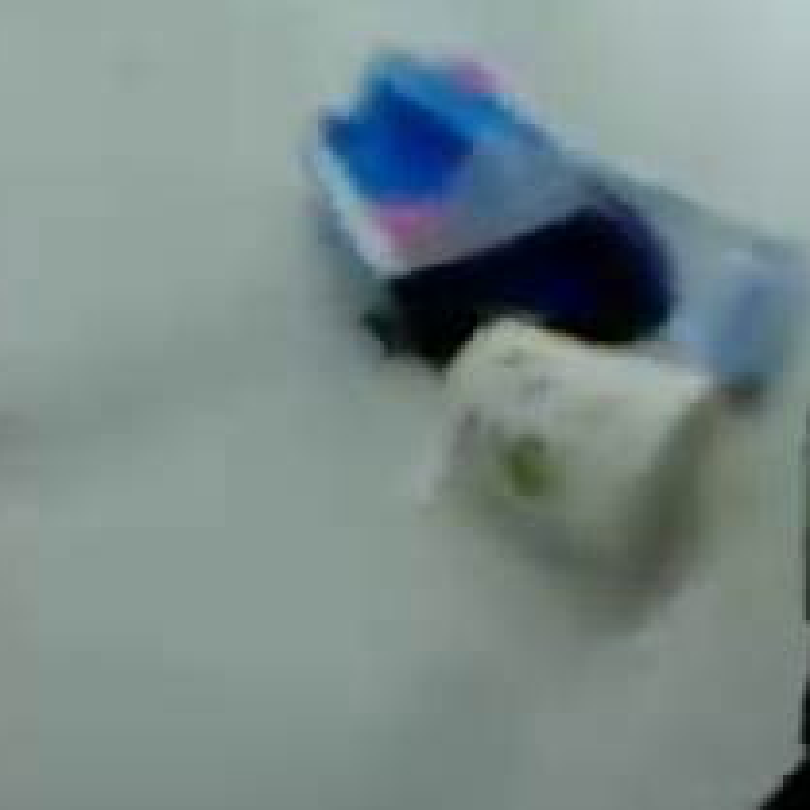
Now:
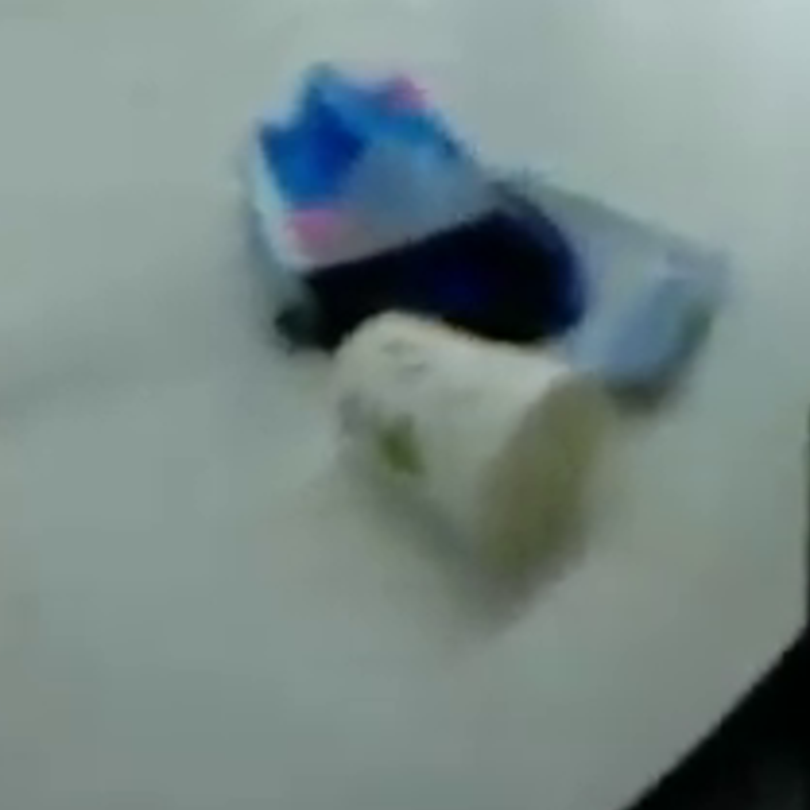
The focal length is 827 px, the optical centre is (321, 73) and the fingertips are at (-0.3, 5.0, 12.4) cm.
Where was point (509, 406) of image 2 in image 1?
[649, 422]
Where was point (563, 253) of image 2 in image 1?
[652, 249]
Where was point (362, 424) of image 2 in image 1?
[481, 442]
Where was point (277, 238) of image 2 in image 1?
[365, 240]
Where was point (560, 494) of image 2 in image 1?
[679, 508]
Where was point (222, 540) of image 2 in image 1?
[329, 567]
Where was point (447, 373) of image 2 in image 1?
[574, 387]
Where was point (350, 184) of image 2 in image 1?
[456, 184]
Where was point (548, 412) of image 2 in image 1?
[688, 427]
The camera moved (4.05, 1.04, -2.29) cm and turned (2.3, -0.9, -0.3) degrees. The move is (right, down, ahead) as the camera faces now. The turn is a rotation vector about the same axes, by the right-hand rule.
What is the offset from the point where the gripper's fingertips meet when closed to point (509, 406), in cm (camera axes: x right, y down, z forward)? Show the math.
In image 1: (649, 422)
Lens distortion: too large to triangulate
Depth by eye ≈ 22.7 cm
Right of the camera ≈ 5.6 cm
Down from the camera ≈ 9.9 cm
From the fingertips = (right, down, depth) − fingertips = (5.6, 9.9, 22.7) − (-0.3, 5.0, 12.4) = (5.9, 4.9, 10.3) cm
If I closed now, would that point be between the fingertips? no
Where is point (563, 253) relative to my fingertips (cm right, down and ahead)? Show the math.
In image 1: (652, 249)
Lens distortion: too large to triangulate
Depth by eye ≈ 35.4 cm
Right of the camera ≈ 10.9 cm
Down from the camera ≈ 8.1 cm
From the fingertips = (right, down, depth) − fingertips = (10.9, 8.1, 35.4) − (-0.3, 5.0, 12.4) = (11.2, 3.1, 23.0) cm
If I closed now, would that point be between the fingertips? no
